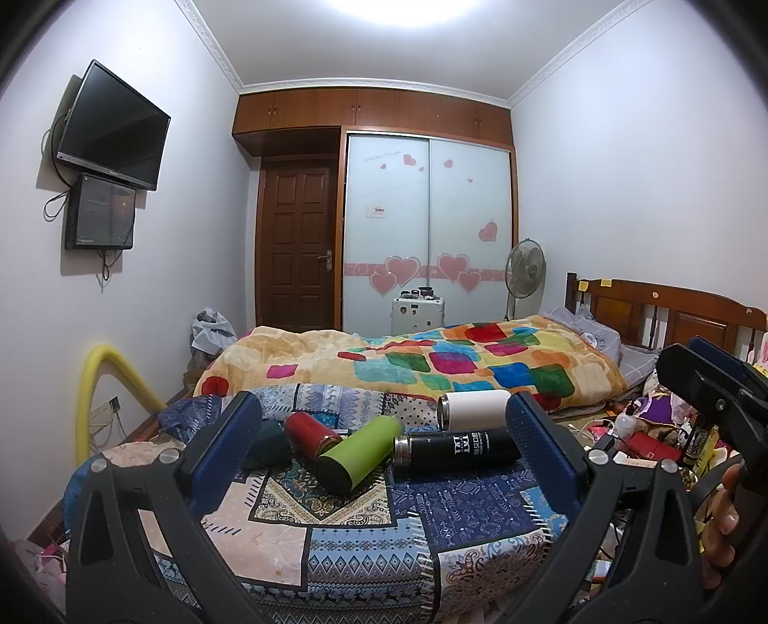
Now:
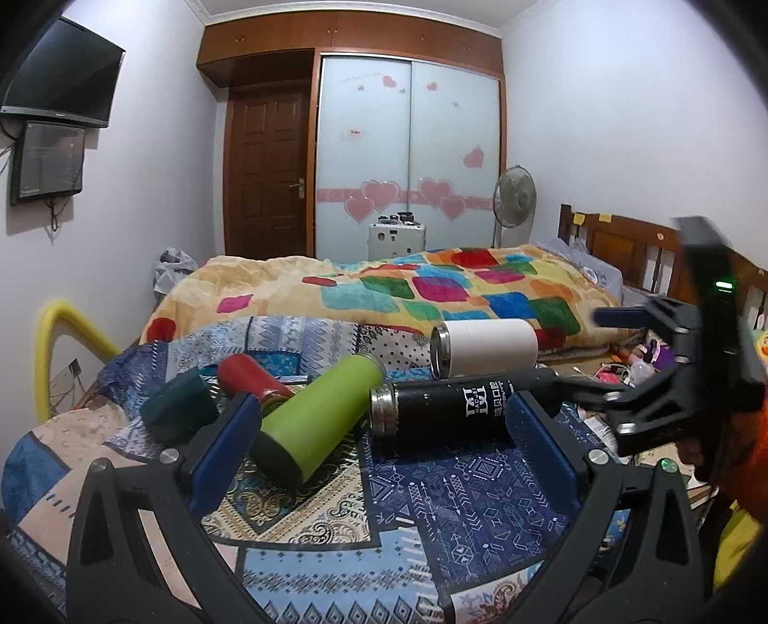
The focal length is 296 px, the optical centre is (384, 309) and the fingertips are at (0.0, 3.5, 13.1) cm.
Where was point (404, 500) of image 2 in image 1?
[413, 503]
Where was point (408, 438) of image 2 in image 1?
[417, 468]
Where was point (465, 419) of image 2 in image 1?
[454, 456]
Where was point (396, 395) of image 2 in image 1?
[410, 440]
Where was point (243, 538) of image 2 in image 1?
[310, 522]
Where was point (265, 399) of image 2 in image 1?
[325, 441]
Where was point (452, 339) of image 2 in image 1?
[451, 406]
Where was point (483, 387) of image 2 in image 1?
[467, 435]
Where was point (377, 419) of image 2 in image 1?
[397, 455]
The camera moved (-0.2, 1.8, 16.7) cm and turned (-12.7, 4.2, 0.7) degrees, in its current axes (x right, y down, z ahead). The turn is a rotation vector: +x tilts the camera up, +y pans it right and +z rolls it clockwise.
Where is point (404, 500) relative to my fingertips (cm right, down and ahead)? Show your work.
In image 1: (413, 503)
Lens distortion: too large to triangulate
Estimated depth ≈ 20.4 cm
Right of the camera ≈ 1.6 cm
Down from the camera ≈ 15.6 cm
Offset = (right, down, depth) - fingertips = (1.6, 15.6, 20.4) - (0.0, 3.5, 13.1) = (1.6, 12.1, 7.3) cm
Would the fingertips close on that exact spot? no
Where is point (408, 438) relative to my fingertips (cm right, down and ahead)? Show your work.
In image 1: (417, 468)
Lens distortion: too large to triangulate
Estimated depth ≈ 24.6 cm
Right of the camera ≈ 2.1 cm
Down from the camera ≈ 11.5 cm
Offset = (right, down, depth) - fingertips = (2.1, 11.5, 24.6) - (0.0, 3.5, 13.1) = (2.1, 8.0, 11.5) cm
Would the fingertips close on that exact spot? no
